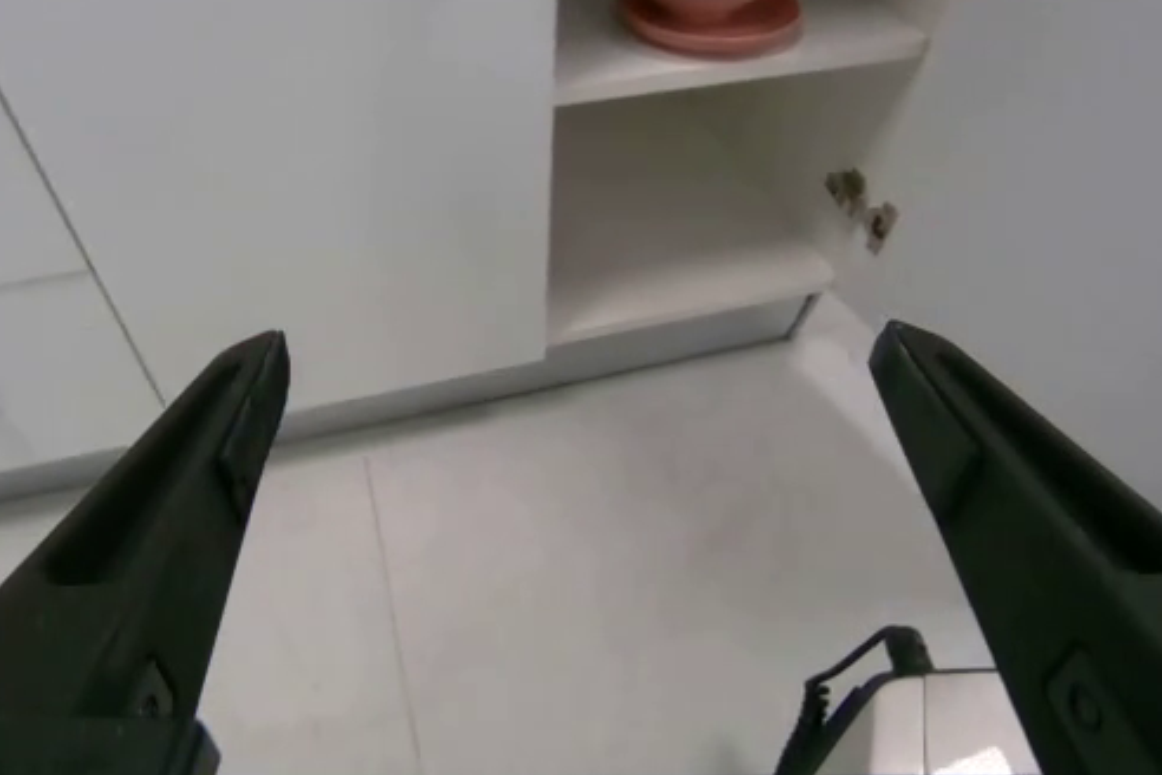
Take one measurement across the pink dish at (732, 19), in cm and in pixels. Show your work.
Real size ~ 16.1 cm
Edges: (621, 18), (801, 21)
Size in pixels = sqrt((801 - 621)**2 + (21 - 18)**2) = 180 px
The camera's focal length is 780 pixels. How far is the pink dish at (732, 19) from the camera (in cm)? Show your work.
Depth = focal length * real size / size in pixels = 780 * 16.1 / 180 = 69.8 cm
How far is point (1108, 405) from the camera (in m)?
0.670
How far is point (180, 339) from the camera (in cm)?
68.5
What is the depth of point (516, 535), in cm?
81.9
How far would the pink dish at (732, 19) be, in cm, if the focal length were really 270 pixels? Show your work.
Depth = focal length * real size / size in pixels = 270 * 16.1 / 180 = 24.1 cm
